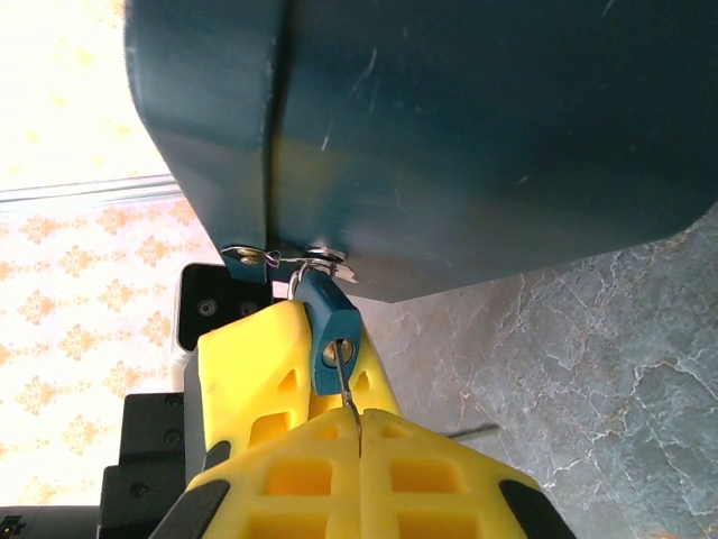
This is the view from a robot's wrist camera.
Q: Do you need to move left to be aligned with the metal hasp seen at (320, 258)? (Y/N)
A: Y
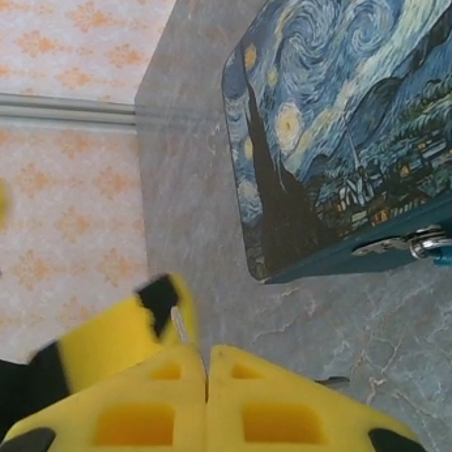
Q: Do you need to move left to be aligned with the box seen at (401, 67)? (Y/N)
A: N
